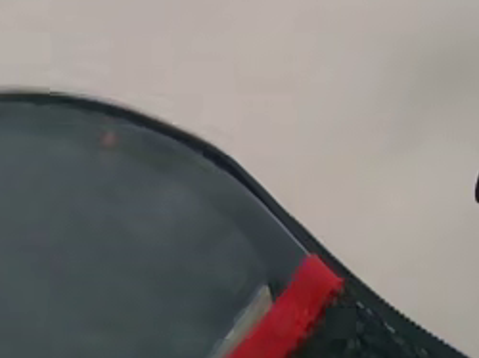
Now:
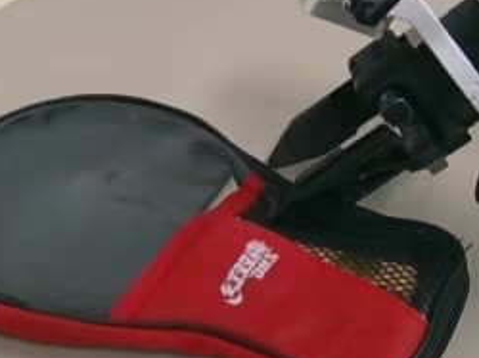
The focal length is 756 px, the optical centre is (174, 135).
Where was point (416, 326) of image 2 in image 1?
out of view
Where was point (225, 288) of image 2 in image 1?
out of view
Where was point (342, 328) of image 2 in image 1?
out of view
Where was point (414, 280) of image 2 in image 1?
out of view
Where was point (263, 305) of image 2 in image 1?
out of view
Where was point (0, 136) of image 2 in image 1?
out of view
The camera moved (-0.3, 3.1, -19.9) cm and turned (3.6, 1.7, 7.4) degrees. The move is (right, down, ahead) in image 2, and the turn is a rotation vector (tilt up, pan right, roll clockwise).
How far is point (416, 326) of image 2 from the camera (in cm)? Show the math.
Same point in image 1: out of view, so can't triangulate
Depth: about 29.4 cm
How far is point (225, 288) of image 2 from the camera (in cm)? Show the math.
Same point in image 1: out of view, so can't triangulate
Depth: about 31.9 cm
